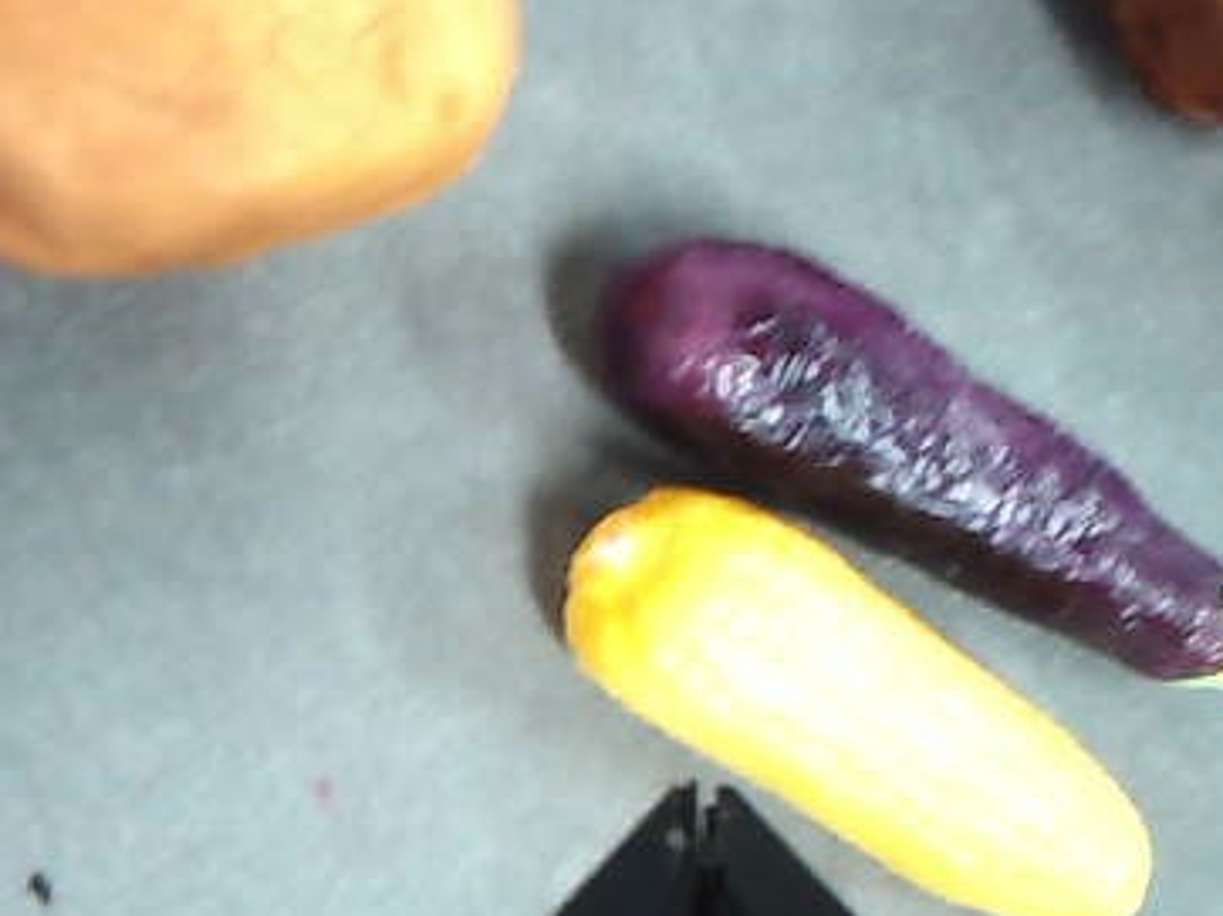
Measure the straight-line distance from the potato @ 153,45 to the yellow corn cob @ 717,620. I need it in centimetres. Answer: Somewhere around 11.3 cm.
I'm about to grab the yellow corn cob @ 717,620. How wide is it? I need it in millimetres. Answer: About 37 mm, judging by the image.
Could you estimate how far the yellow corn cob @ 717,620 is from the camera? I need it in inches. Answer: Roughly 9.4 in from the viewpoint.
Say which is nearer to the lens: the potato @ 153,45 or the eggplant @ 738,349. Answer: The nearer one is the potato.
